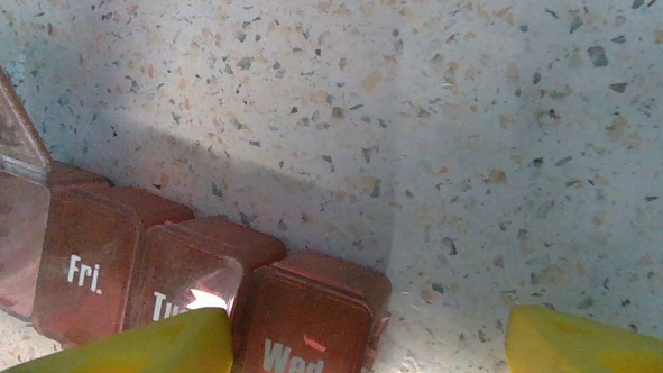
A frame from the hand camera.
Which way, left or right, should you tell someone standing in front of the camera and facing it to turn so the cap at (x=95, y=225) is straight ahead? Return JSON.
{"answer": "right"}
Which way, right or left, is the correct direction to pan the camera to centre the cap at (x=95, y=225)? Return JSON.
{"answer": "left"}
